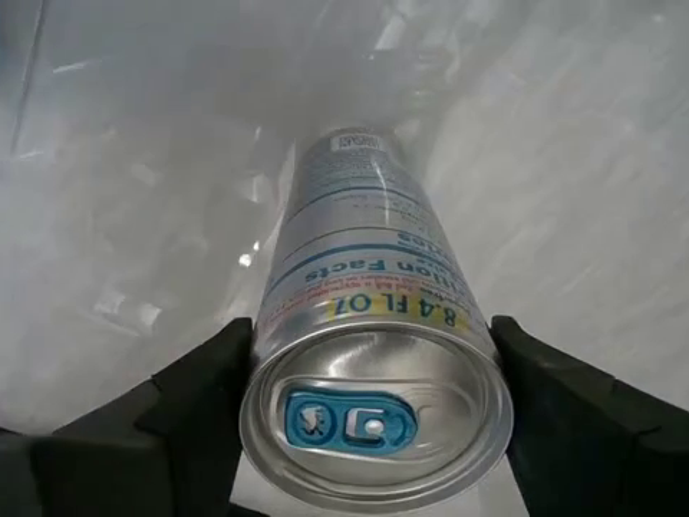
The Euclidean distance from the gripper fingertips to the can at (x=378, y=410) is 1.0 inches.
